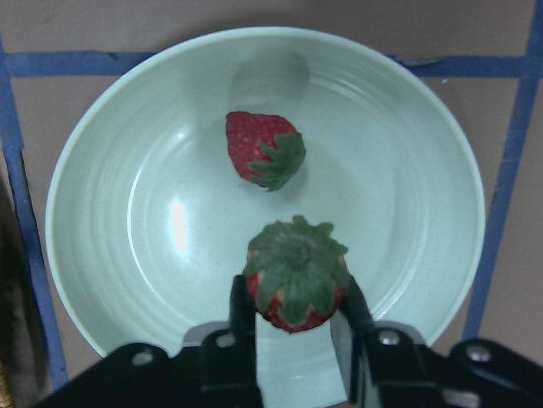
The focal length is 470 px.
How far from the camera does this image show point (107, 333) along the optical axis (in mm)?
228

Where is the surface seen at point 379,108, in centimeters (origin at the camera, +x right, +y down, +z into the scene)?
(4.6, -4.1, 20.0)

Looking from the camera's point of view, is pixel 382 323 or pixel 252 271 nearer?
pixel 382 323

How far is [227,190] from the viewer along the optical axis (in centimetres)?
21.9

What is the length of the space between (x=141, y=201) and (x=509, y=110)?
17.7cm

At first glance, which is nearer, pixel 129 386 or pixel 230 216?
pixel 129 386

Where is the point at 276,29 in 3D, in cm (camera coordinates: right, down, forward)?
(0.2, -6.5, 17.3)

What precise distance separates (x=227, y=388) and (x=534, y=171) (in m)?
0.209

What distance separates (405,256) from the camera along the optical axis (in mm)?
237

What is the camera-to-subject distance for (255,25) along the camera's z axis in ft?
0.634

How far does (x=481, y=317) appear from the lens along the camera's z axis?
273 millimetres

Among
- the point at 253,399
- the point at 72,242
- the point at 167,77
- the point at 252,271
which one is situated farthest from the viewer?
the point at 72,242

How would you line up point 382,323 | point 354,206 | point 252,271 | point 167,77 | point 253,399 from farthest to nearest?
1. point 354,206
2. point 167,77
3. point 252,271
4. point 382,323
5. point 253,399

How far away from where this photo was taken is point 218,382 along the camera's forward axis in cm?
9.0

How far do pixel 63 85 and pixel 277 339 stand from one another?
0.543 ft

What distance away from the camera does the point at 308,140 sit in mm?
212

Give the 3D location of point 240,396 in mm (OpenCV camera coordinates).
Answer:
(-6, 34, 84)

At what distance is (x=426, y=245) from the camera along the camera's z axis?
0.232 meters

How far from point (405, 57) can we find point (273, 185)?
0.268 feet

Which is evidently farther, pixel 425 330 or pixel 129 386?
pixel 425 330

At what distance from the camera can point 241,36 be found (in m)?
0.173

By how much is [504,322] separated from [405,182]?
12.1 cm

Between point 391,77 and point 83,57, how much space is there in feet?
0.417
